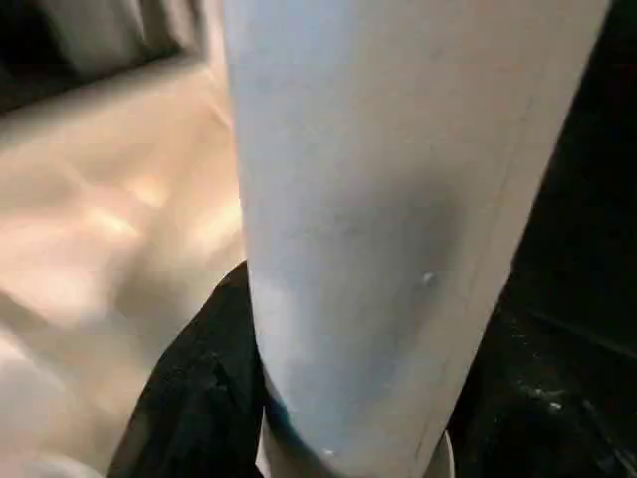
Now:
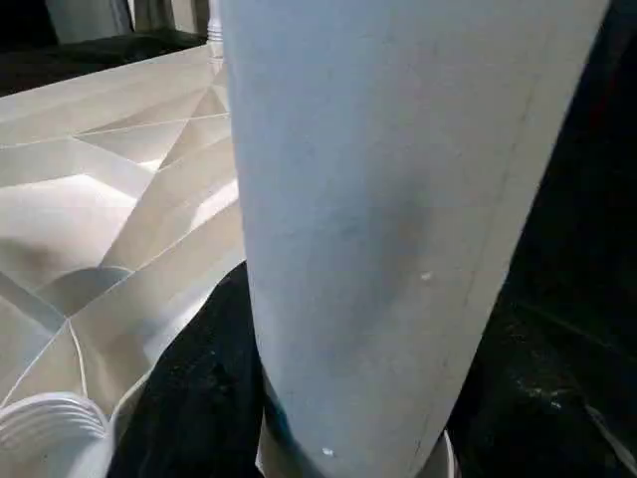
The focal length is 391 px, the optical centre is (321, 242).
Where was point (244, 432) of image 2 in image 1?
on the gripper
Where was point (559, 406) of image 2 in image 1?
on the gripper
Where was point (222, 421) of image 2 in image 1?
on the gripper
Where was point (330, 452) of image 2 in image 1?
moved
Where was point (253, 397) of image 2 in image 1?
on the gripper
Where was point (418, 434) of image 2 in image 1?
on the gripper
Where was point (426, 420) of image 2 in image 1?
on the gripper
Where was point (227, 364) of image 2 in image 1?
on the gripper
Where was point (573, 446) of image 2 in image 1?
on the gripper
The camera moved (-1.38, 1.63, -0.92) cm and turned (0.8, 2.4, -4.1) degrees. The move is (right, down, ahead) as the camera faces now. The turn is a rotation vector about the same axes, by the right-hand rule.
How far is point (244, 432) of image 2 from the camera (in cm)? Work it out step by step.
Match in image 1: it moves with the camera, so can't triangulate
Depth by eye ~ 6.7 cm
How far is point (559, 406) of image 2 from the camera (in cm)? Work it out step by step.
Match in image 1: it moves with the camera, so can't triangulate
Depth by eye ~ 5.8 cm
